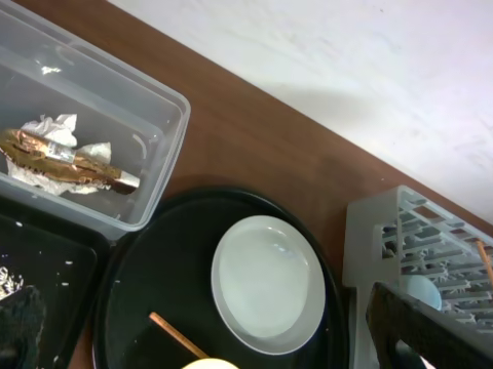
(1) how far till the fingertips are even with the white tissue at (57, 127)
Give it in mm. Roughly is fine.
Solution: 303 mm
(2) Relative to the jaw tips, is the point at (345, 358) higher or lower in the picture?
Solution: Lower
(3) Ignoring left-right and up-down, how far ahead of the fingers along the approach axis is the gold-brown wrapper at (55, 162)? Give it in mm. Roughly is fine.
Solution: 274 mm
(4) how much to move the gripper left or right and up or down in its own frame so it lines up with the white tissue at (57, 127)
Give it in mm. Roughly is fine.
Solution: Left by 177 mm / down by 36 mm
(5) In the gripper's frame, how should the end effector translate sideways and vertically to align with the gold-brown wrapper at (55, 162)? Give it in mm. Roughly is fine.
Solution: Left by 173 mm / down by 68 mm
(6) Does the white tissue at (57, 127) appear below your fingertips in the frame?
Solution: No
